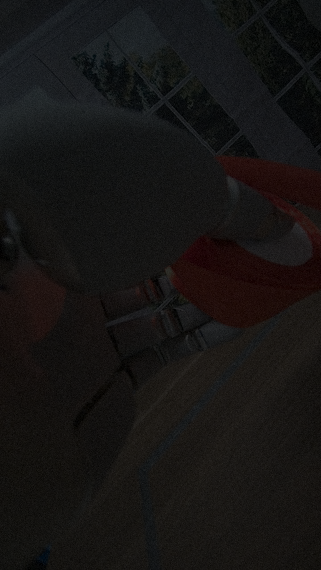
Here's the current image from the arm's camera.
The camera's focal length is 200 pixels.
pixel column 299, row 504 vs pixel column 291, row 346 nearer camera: pixel column 299, row 504
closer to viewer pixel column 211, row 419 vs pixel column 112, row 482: pixel column 211, row 419
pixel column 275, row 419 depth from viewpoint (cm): 24.9
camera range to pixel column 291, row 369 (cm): 28.1
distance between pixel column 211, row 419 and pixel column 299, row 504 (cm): 13.4
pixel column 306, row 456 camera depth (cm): 20.5
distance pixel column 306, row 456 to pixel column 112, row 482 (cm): 32.6
